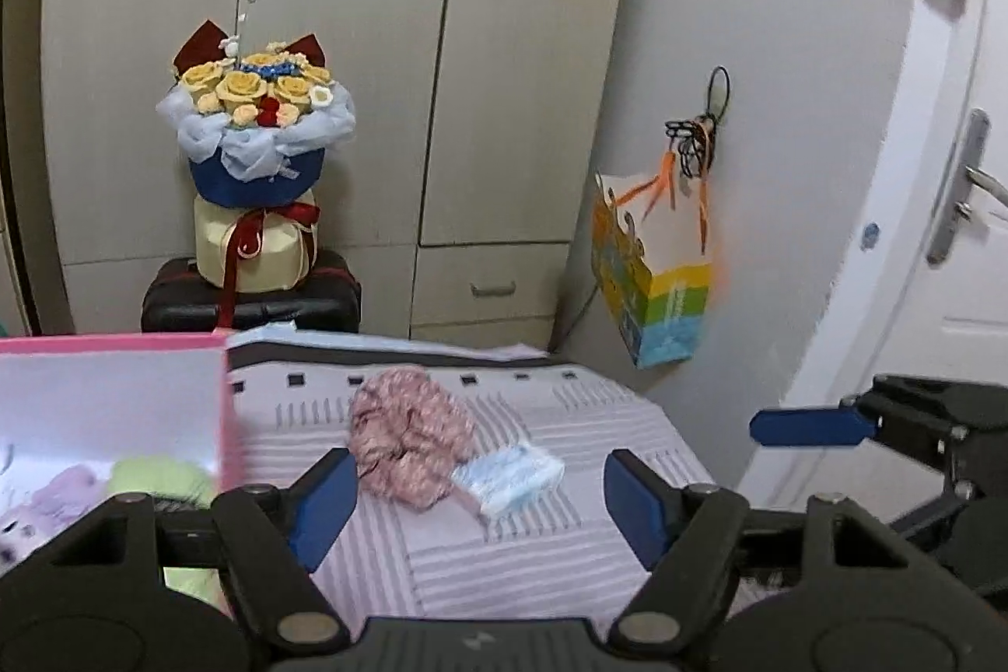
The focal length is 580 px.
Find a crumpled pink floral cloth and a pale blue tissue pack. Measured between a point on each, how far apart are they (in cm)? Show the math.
Crumpled pink floral cloth: at (411, 437), depth ~ 39.2 cm
Pale blue tissue pack: at (510, 478), depth ~ 39.6 cm
Offset across the image ~ 7.5 cm
Depth offset = 39.6 - 39.2 = 0.4 cm
Total distance = sqrt(offset across the image**2 + depth offset**2) = sqrt(7.5**2 + 0.4**2) = 7.5 cm
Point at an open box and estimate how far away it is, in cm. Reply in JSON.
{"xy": [79, 349], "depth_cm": 30.4}
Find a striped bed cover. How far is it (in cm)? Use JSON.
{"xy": [507, 569], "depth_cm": 35.4}
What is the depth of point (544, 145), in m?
1.108
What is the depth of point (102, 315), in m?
0.962
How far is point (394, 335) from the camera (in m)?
1.229
